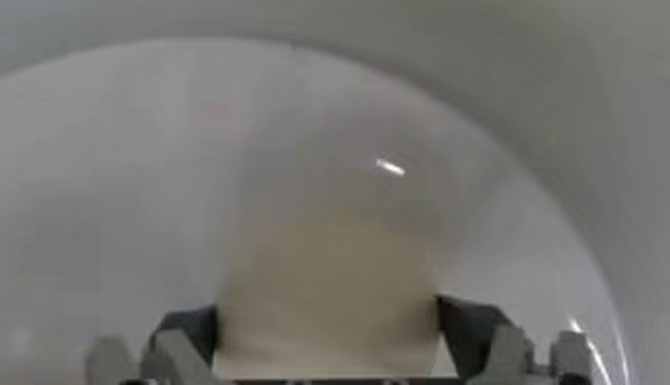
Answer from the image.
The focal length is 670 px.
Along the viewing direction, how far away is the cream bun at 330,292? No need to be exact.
234 mm
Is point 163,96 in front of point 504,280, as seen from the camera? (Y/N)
Y
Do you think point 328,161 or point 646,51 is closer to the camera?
point 328,161
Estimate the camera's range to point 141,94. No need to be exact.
201 mm
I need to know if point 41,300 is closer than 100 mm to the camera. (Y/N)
N
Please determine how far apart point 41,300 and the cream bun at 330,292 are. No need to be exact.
96 mm
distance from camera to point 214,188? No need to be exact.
221 mm
